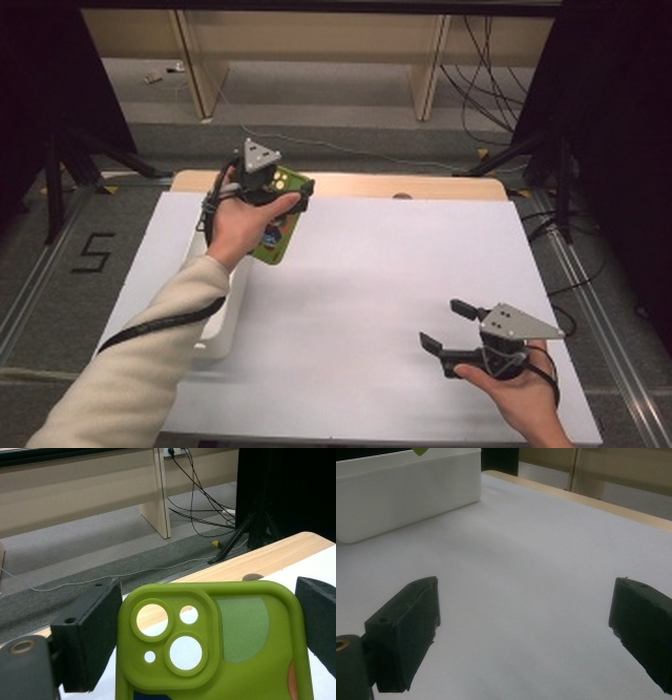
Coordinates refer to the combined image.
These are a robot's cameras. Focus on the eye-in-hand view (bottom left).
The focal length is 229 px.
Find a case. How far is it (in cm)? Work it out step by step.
Location: (213, 647)
Opposite edges: (117, 640), (305, 640)
Size in the image = 305 − 117 = 188 px
Actual size ≈ 7.0 cm
Distance from the camera = focal length × actual size / size in the image = 229 × 7.0 / 188 = 8.5 cm
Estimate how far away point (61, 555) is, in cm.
173.0
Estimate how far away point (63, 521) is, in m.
1.431
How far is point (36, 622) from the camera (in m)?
1.253
